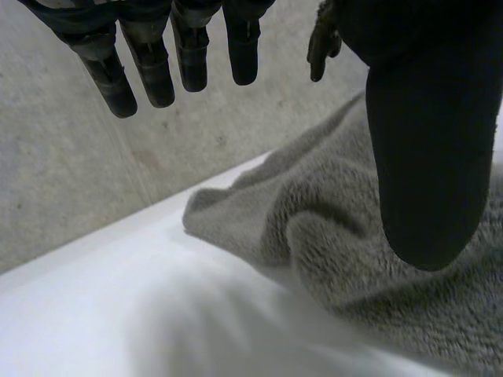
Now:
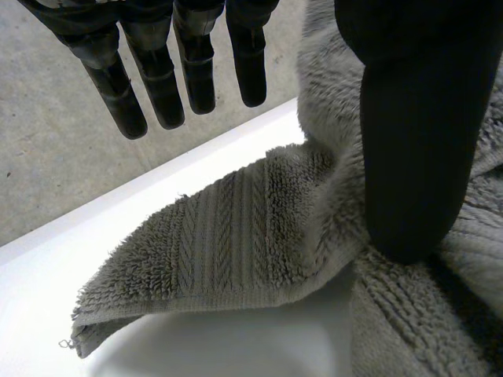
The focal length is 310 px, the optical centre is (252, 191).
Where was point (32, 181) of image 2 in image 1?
[40, 213]
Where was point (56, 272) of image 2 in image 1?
[36, 314]
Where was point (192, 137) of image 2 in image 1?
[192, 175]
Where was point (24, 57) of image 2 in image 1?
[44, 103]
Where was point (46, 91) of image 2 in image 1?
[60, 132]
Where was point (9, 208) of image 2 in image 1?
[16, 237]
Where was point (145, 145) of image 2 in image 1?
[147, 182]
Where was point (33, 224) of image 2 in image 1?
[37, 252]
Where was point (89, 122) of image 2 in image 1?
[96, 160]
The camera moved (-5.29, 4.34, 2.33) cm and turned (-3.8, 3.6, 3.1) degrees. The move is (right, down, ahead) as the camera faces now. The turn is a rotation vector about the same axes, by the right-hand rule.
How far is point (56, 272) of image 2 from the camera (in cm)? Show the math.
Match in image 1: (36, 314)
Lens distortion: small
With the camera's turn undone = (36, 314) rotated by (3.8, -3.6, -3.1) degrees = (19, 308)
Disparity in x = 19 - 56 = -37 px
Pixels from centre = 19 - 252 = -233 px
Depth = (focal length · move right - pixels from centre · move ahead) / disparity = (310 · (-5.29) - (-233) · 2.33) / (-37) = (-1639.9 - (-542.89)) / (-37) = -1097.01 / (-37) = 29.6 cm
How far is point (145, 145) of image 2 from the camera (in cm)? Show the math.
Match in image 1: (147, 182)
Lens distortion: small
With the camera's turn undone = (147, 182) rotated by (3.8, -3.6, -3.1) degrees = (123, 167)
Disparity in x = 123 - 145 = -22 px
Pixels from centre = 123 - 252 = -129 px
Depth = (focal length · move right - pixels from centre · move ahead) / disparity = (310 · (-5.29) - (-129) · 2.33) / (-22) = (-1639.9 - (-300.57)) / (-22) = -1339.33 / (-22) = 60.9 cm
